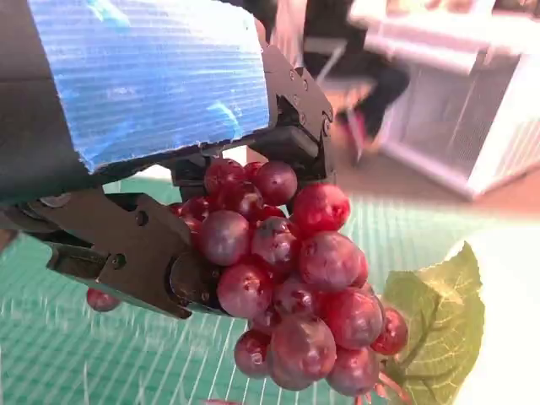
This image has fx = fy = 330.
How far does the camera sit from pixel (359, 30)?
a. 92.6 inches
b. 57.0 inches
b. 57.0 inches

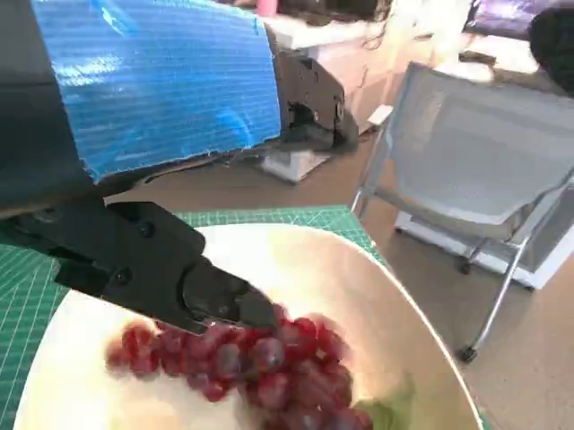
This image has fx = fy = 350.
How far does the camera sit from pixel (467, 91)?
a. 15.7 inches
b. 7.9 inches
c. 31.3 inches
c. 31.3 inches

